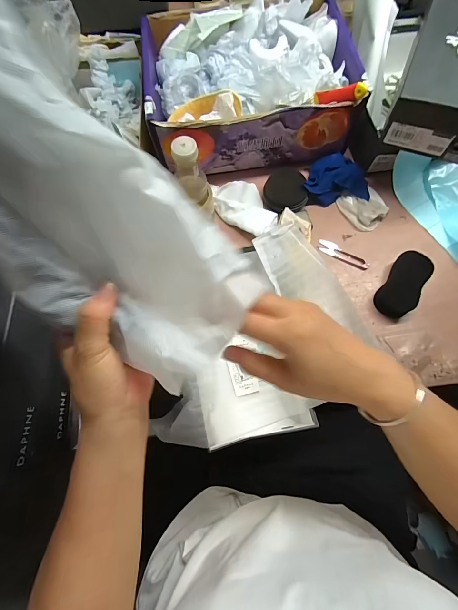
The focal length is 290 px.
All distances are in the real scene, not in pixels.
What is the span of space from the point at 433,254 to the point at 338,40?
46.0 cm

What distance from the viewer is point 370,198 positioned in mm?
611

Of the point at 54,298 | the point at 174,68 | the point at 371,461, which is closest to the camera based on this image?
the point at 54,298

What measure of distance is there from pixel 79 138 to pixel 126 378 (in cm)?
17.1

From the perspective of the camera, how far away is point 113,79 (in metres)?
0.626

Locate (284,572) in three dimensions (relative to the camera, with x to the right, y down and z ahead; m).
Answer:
(0.044, 0.212, 0.236)

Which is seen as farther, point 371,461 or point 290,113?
point 290,113

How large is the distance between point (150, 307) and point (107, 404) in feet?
0.268

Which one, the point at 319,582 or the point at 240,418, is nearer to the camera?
the point at 319,582

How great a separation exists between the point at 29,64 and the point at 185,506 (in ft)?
1.539

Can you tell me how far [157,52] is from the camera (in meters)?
0.636

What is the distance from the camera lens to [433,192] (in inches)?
23.81

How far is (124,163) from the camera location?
0.594 feet

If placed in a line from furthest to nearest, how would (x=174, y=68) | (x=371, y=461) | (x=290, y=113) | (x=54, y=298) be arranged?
(x=174, y=68), (x=290, y=113), (x=371, y=461), (x=54, y=298)

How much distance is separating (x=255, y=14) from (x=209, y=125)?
0.992ft

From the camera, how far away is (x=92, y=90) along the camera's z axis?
1.956ft

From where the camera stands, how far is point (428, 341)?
1.693 feet

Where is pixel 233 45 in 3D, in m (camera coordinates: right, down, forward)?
(0.009, -0.530, 0.589)

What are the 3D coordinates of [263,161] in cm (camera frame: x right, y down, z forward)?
(7.5, -31.0, 62.3)

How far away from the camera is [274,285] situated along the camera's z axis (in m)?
0.449

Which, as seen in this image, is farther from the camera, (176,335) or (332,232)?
(332,232)

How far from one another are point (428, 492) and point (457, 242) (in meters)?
0.480

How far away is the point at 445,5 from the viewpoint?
0.484 metres
